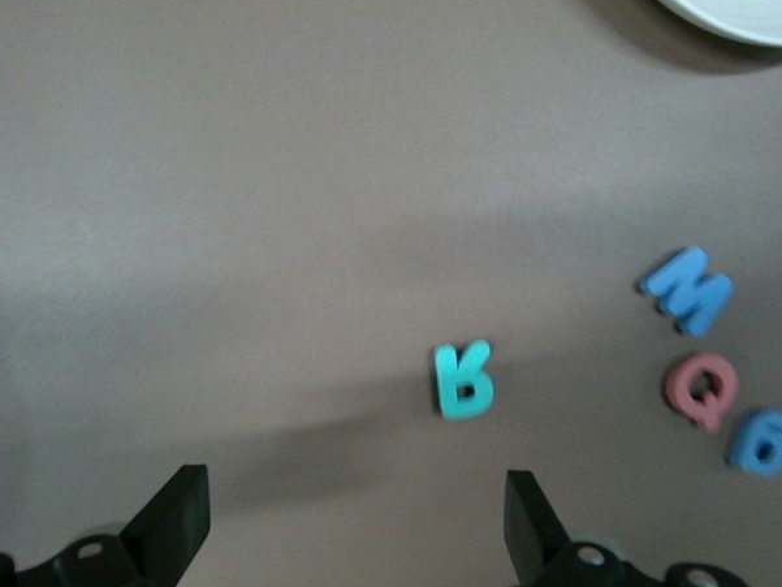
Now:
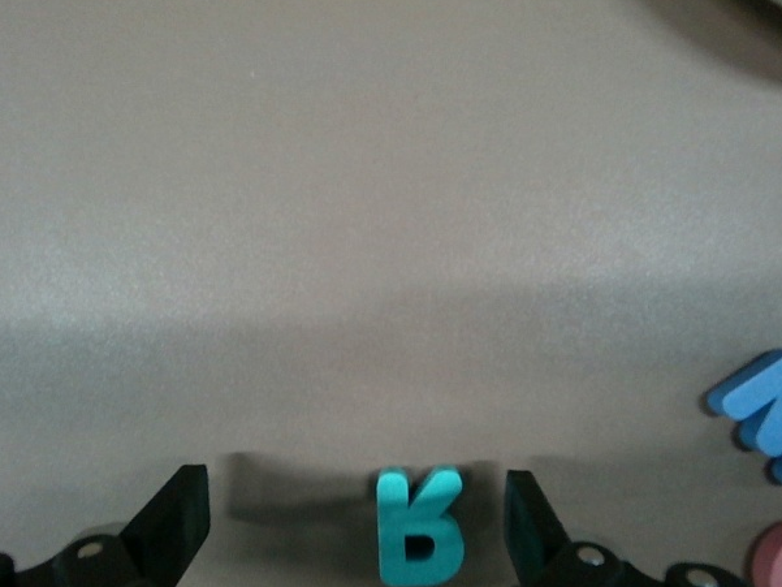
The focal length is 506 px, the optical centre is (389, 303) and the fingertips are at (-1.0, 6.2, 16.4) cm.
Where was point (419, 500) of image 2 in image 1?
[463, 362]
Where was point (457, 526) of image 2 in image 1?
[488, 377]
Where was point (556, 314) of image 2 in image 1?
[541, 234]
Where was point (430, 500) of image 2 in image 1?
[470, 361]
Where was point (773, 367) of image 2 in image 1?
[678, 259]
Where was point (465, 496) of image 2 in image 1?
[491, 358]
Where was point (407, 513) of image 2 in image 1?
[457, 371]
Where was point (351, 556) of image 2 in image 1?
[420, 403]
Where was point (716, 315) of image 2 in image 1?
[644, 228]
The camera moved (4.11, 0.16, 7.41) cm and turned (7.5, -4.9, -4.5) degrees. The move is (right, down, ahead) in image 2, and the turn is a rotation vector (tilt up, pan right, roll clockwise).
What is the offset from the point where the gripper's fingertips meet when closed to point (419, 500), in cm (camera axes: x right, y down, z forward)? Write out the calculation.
In image 1: (463, 362)
Lens distortion: small
Corrected for the turn = (463, 362) rotated by (-7.5, 4.9, 4.5) degrees = (503, 440)
Disparity in x = 503 - 419 = 84 px
Pixels from centre = 503 - 389 = 114 px
Depth = (focal length * move right - pixels from centre * move ahead) / disparity = (506 * 4.11 - 114 * 7.41) / 84 = (2079.66 - 844.74) / 84 = 1234.92 / 84 = 14.7 cm
Right of the camera = (x - centre x) * depth / focal length = (419 - 389) * 14.7 / 506 = 0.9 cm
Down from the camera = (y - centre y) * depth / focal length = (500 - 303) * 14.7 / 506 = 5.7 cm
From the fingertips = (right, down, depth) - fingertips = (0.9, 5.7, 14.7) - (-1.0, 6.2, 16.4) = (1.9, -0.5, -1.7) cm
Is that point where the fingertips would close? yes
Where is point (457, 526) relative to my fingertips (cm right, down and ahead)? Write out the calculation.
In image 1: (488, 377)
Lens distortion: small
Corrected for the turn = (488, 377) rotated by (-7.5, 4.9, 4.5) degrees = (528, 458)
Disparity in x = 528 - 457 = 71 px
Pixels from centre = 528 - 389 = 139 px
Depth = (focal length * move right - pixels from centre * move ahead) / disparity = (506 * 4.11 - 139 * 7.41) / 71 = (2079.66 - 1029.99) / 71 = 1049.67 / 71 = 14.8 cm
Right of the camera = (x - centre x) * depth / focal length = (457 - 389) * 14.8 / 506 = 2.0 cm
Down from the camera = (y - centre y) * depth / focal length = (526 - 303) * 14.8 / 506 = 6.5 cm
From the fingertips = (right, down, depth) - fingertips = (2.0, 6.5, 14.8) - (-1.0, 6.2, 16.4) = (3.0, 0.3, -1.6) cm
Is that point where the fingertips would close? maybe
